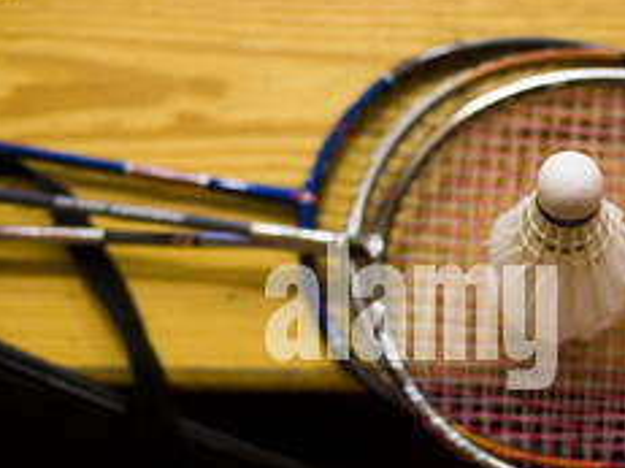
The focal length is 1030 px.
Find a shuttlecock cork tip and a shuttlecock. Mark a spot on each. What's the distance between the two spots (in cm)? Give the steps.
Shuttlecock cork tip: pixel (569, 188), depth ~ 37.6 cm
Shuttlecock: pixel (572, 244), depth ~ 41.0 cm
Offset in the image plane ~ 1.8 cm
Depth offset = 41.0 - 37.6 = 3.4 cm
Total distance = sqrt(offset in the image plane**2 + depth offset**2) = sqrt(1.8**2 + 3.4**2) = 3.8 cm
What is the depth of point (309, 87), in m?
0.492
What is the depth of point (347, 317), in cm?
47.3
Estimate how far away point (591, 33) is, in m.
0.496
